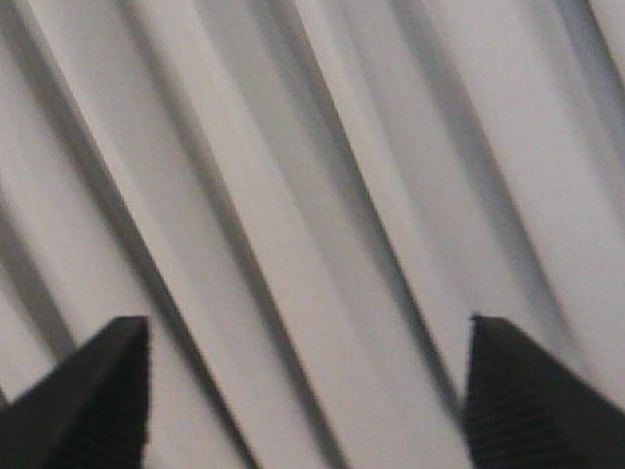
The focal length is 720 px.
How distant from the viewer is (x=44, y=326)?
0.742 m

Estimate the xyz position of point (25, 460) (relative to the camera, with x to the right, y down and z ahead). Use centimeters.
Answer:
(-2.9, 2.2, 7.3)

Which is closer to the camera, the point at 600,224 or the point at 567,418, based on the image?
the point at 567,418

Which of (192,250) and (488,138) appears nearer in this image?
(488,138)

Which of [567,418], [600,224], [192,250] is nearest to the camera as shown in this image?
[567,418]

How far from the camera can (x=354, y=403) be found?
2.262 feet

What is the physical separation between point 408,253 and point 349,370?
0.126 metres

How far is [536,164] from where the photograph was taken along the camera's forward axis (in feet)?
2.024

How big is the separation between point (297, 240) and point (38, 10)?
1.009ft

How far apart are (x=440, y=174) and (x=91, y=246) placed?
1.116 ft

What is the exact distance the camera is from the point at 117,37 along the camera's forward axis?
0.661 metres

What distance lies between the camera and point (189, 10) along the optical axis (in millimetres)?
613

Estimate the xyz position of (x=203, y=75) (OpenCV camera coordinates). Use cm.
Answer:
(-9.7, -14.2, 63.4)

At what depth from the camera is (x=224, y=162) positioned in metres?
0.658

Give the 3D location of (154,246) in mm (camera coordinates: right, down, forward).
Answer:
(-149, 11, 677)

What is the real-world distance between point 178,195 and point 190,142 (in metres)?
0.051

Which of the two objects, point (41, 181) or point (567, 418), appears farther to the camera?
point (41, 181)

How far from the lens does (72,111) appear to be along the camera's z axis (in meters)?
0.690

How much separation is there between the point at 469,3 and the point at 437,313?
0.272 m

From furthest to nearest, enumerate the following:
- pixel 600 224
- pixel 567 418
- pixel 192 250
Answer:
1. pixel 192 250
2. pixel 600 224
3. pixel 567 418

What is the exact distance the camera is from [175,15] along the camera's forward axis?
2.053ft

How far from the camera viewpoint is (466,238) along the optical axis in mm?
650

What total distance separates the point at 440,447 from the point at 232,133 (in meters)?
0.353
